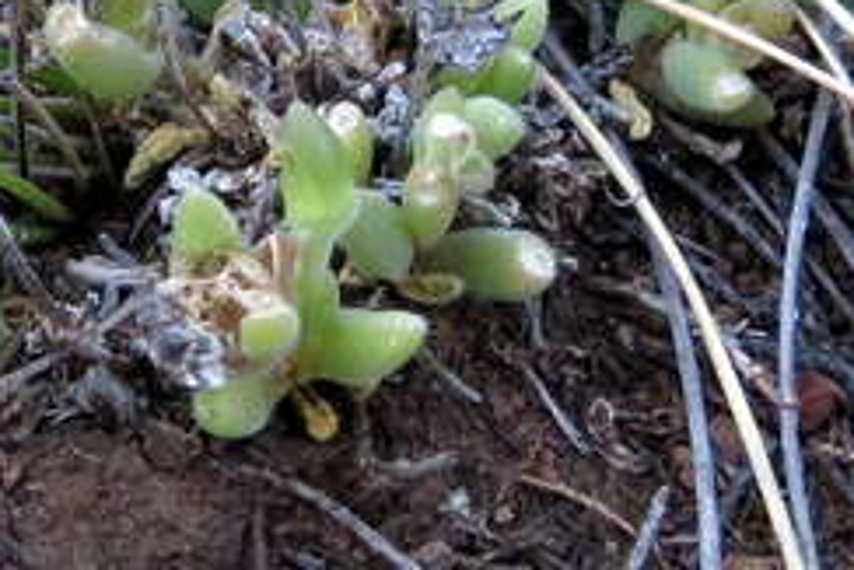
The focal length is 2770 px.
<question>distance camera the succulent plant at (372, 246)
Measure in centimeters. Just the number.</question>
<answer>28.3</answer>
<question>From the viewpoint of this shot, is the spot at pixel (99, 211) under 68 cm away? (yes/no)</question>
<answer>Yes.</answer>
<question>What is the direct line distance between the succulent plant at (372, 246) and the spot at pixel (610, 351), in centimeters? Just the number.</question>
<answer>3.6</answer>
